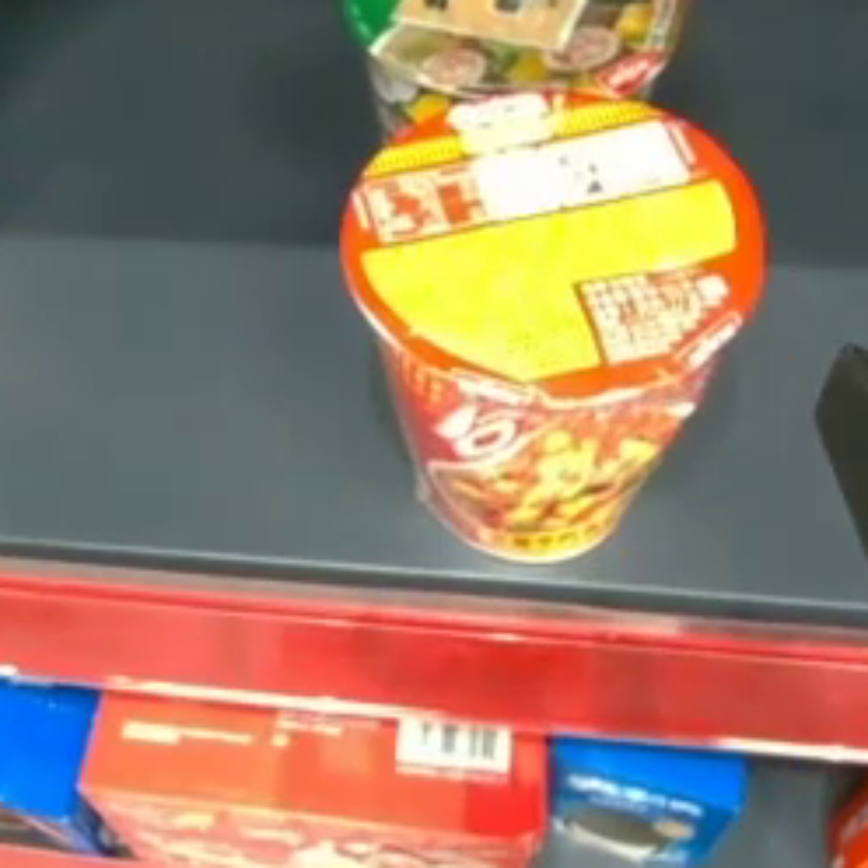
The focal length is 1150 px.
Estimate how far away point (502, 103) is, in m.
0.285
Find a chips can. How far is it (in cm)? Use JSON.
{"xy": [551, 243], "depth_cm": 25.7}
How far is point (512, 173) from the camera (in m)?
0.271
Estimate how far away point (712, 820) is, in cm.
59.7
